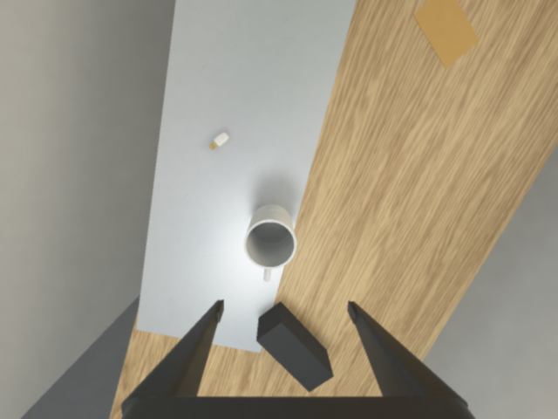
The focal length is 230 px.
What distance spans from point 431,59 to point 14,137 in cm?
72.6

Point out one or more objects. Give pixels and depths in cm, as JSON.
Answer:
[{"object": "block", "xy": [294, 346], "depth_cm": 36.4}, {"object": "card", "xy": [446, 30], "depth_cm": 31.1}, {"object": "mug", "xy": [270, 239], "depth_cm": 37.3}, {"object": "plug", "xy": [219, 140], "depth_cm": 32.9}]

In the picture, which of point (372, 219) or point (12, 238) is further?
point (12, 238)

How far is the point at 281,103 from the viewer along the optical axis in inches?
12.98

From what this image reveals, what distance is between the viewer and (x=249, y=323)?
41.4 centimetres

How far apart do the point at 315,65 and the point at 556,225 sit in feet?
1.782

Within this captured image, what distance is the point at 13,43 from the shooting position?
0.384 meters

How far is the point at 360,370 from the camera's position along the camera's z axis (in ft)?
1.455

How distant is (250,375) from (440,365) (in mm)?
464

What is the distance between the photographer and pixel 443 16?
12.11 inches

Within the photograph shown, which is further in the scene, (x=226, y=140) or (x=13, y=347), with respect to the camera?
(x=13, y=347)

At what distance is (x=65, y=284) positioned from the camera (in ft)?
2.327

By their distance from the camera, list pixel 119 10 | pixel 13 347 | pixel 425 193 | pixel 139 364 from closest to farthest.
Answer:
pixel 425 193 < pixel 139 364 < pixel 119 10 < pixel 13 347

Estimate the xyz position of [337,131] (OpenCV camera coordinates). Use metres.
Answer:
(0.087, -0.116, 0.340)

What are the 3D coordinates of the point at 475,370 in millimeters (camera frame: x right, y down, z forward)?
(413, 338, 482)

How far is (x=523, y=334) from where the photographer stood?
16.83 inches

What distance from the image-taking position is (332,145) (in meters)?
0.345

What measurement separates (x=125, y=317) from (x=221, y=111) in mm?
1608
